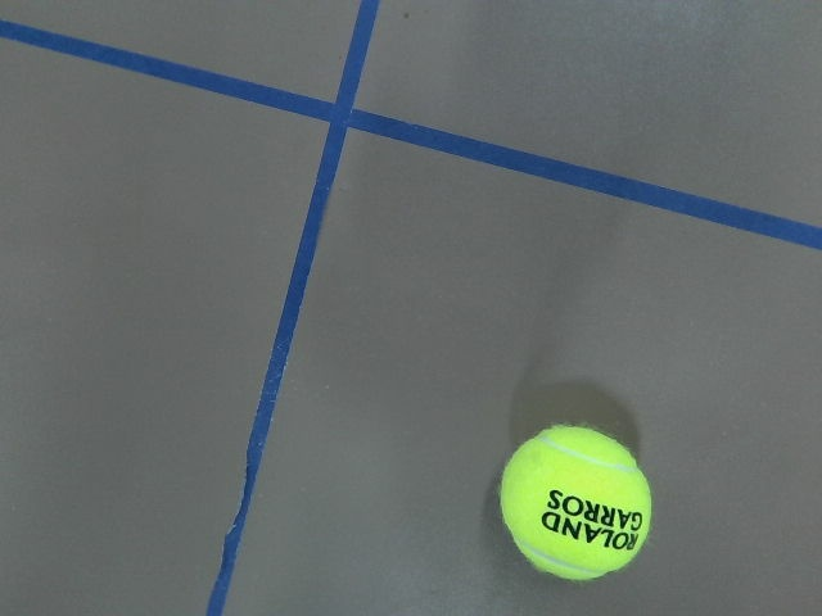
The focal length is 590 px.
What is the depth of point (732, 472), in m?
0.304
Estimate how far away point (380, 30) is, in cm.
31.3
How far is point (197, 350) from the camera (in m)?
0.352
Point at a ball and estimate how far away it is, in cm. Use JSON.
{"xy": [574, 493], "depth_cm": 25.7}
